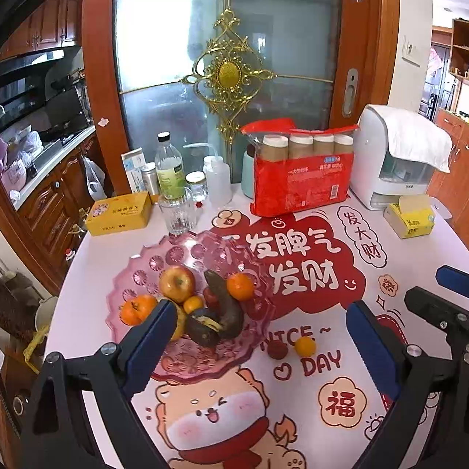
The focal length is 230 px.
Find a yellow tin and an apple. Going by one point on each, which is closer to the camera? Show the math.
Yellow tin: pixel (119, 215), depth ~ 48.4 cm
Apple: pixel (177, 284), depth ~ 35.0 cm
Depths: 35.0 < 48.4
Closer to the camera: apple
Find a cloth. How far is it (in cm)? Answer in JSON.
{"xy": [417, 136], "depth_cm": 42.2}
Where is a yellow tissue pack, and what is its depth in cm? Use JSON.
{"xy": [410, 220], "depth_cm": 49.8}
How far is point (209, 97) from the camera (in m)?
0.506
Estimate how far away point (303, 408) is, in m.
0.264
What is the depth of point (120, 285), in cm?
33.4
